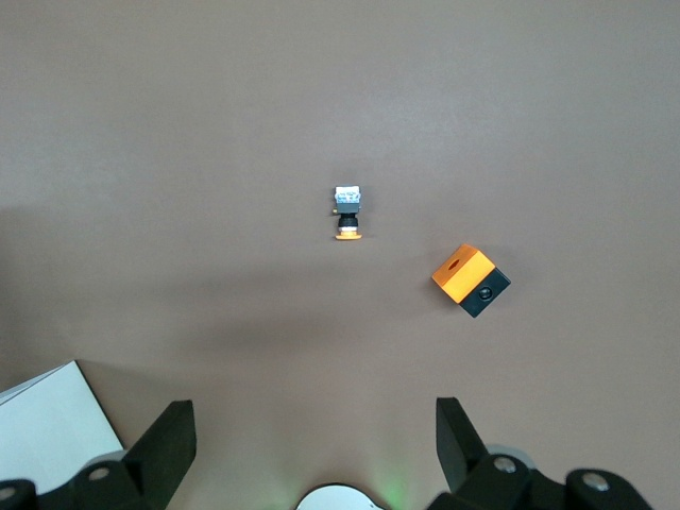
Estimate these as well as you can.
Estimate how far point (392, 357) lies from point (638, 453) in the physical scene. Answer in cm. 44.3 cm
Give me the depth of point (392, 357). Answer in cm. 65.4 cm
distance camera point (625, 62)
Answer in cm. 57.3 cm
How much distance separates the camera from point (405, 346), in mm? 651 mm
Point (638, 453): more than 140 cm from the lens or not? no
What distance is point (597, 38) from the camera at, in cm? 56.8 cm
